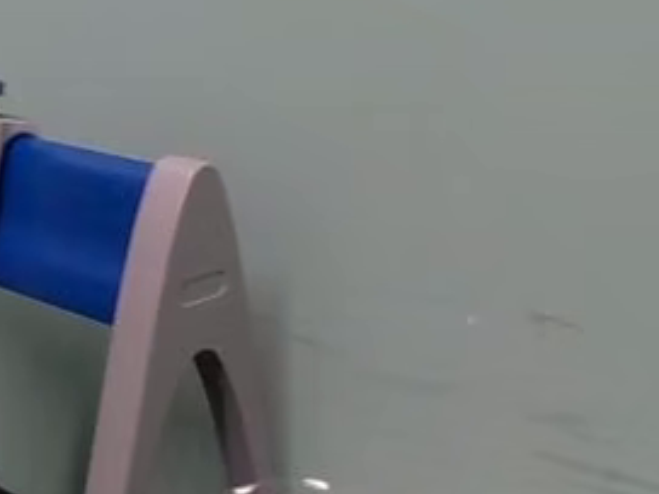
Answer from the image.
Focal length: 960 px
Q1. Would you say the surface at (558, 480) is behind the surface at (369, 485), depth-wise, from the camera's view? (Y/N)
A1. N

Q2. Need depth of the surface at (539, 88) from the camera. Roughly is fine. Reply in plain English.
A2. About 383mm from the camera.

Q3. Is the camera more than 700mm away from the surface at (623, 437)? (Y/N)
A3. N

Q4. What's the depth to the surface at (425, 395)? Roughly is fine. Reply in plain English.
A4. 441mm.

